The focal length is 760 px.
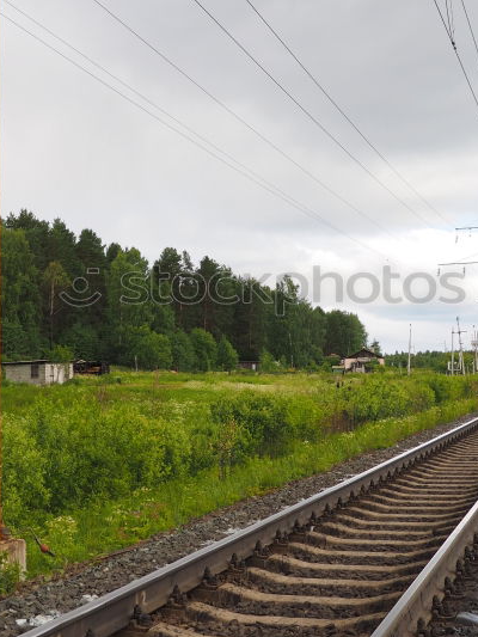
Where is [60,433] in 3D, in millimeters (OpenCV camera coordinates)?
(-2507, 1611, 10786)

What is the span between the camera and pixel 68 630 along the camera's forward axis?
175 inches

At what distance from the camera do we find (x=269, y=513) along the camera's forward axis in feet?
28.9

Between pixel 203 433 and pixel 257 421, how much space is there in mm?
2287

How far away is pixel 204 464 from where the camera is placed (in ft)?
42.8

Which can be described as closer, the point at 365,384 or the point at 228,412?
the point at 228,412

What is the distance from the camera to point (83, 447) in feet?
35.3

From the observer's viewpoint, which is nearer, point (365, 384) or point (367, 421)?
point (367, 421)

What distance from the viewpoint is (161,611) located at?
17.1ft

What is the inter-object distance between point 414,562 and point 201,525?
2.83m

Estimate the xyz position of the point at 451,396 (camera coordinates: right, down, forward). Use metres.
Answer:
(10.26, 3.75, 36.35)

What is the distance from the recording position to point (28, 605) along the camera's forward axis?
5661mm

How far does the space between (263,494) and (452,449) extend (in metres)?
6.33

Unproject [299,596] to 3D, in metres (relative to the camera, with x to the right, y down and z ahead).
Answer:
(0.45, 2.06, 5.66)

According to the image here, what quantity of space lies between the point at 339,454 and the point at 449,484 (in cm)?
351

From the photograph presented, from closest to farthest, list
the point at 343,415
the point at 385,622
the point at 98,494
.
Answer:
the point at 385,622
the point at 98,494
the point at 343,415

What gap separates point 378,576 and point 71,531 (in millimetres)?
3319

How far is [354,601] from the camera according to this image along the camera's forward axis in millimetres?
5351

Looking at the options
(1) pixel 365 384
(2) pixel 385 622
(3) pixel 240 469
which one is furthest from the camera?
(1) pixel 365 384

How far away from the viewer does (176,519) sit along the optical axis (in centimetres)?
869

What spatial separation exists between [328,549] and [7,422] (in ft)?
19.5

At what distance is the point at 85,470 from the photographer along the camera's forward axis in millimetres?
10667

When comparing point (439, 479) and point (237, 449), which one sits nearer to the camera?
point (439, 479)
